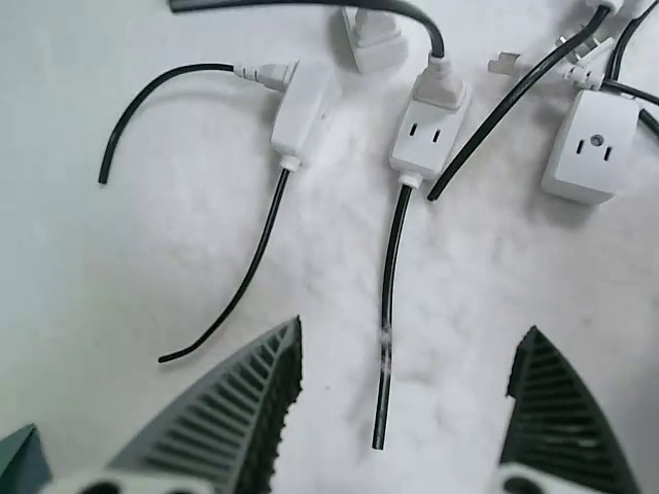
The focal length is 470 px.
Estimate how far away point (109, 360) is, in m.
0.253
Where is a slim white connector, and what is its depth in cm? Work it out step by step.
Position in the image: (378, 41)
Endpoints: (349, 42), (400, 29)
Size in the image = sqrt((400 - 349)^2 + (42 - 29)^2) = 53 px
Real size ≈ 2.6 cm
Distance = focal length * real size / size in the image = 470 * 2.6 / 53 = 23.1 cm
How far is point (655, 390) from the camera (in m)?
0.206
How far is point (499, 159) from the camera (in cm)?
22.5
